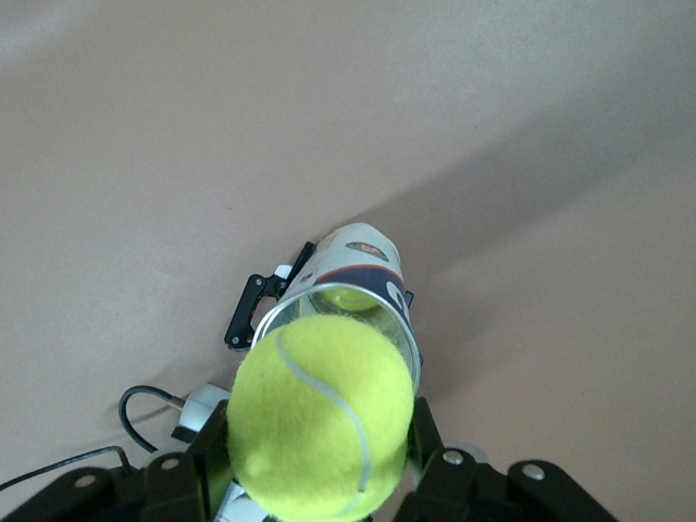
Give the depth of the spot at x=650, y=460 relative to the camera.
41.5 cm.
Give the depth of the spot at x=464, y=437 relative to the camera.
42.1 cm.
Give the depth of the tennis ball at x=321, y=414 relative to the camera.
11.9 cm.
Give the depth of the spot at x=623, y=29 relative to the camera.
32.9 cm.
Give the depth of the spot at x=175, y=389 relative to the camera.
42.5 cm.
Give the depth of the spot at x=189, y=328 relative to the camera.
40.9 cm.
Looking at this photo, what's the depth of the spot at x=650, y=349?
38.8 cm.
